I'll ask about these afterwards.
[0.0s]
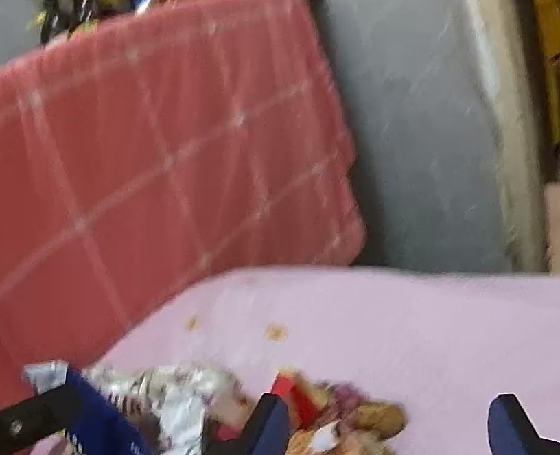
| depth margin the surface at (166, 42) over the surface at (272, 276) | 51 millimetres |
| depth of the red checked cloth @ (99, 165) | 329 millimetres |
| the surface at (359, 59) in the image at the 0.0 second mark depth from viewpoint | 596 millimetres |
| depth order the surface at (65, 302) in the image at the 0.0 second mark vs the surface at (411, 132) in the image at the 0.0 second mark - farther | The surface at (411, 132) in the image at the 0.0 second mark |
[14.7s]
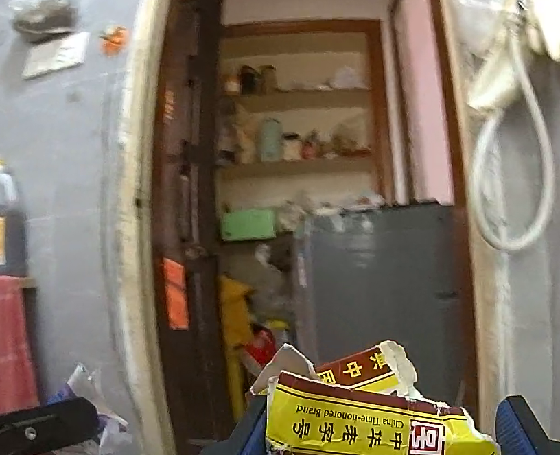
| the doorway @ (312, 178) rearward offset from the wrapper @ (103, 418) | 1984 millimetres |
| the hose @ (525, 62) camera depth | 645 millimetres |
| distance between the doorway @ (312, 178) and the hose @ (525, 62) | 1528 millimetres |
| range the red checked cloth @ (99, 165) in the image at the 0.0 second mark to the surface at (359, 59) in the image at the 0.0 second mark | 423 millimetres |
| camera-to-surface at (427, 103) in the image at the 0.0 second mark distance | 579 millimetres |
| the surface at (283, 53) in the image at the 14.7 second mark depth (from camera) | 2272 millimetres |
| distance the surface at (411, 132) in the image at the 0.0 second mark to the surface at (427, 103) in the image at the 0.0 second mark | 54 millimetres |
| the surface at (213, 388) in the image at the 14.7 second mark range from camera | 1528 millimetres |
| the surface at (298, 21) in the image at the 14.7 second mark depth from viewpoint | 2145 millimetres |
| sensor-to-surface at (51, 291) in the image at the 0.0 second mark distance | 302 millimetres |
